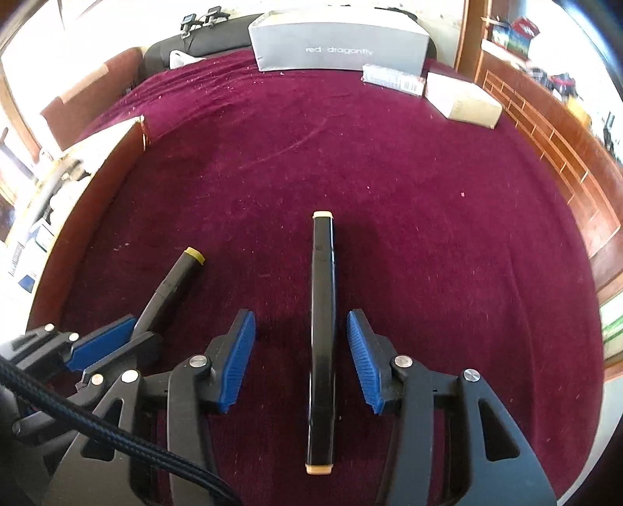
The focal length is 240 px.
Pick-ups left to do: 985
how about the surface at (143, 366), is it farther than 0.3 m from the camera
(yes/no)
no
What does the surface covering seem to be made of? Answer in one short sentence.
It seems to be made of a soft, velvety fabric.
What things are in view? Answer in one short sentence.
There are two dark pen-like sticks, a few pale boxes, a dark red cover and black gripper fingers with blue pads.
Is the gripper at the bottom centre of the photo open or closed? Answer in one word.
Open
Need depth of the dark red cloth located at (389, 164) from the camera.
0.197 m
Which is closer to where the photo was taken from, the cream-capped marker located at (322, 335) or the surface at (474, 162)?
the cream-capped marker located at (322, 335)
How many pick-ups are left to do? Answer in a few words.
985 pick-ups
how much deeper in the frame is the surface at (270, 139) than the surface at (208, 358)
0.147 m
